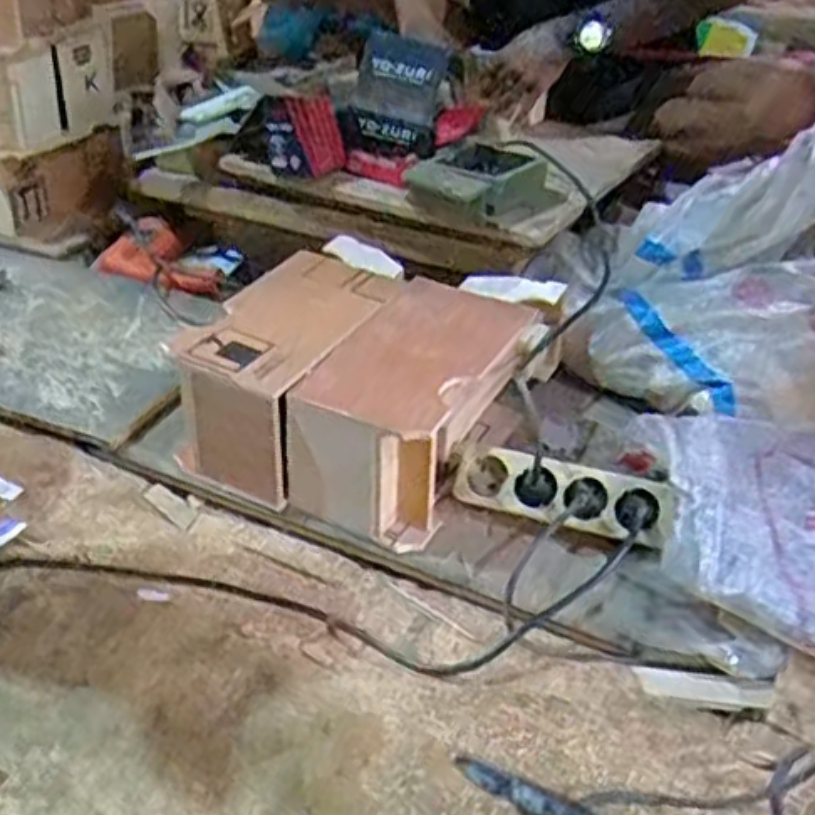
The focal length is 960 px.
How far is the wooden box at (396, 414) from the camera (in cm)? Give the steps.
Endpoints: (445, 284), (326, 523)
True size ≈ 25.6 cm
Size in the image = sqrt((445 - 326)^2 + (523 - 284)^2) = 267 px
Depth = focal length * true size / size in the image = 960 * 25.6 / 267 = 92.0 cm
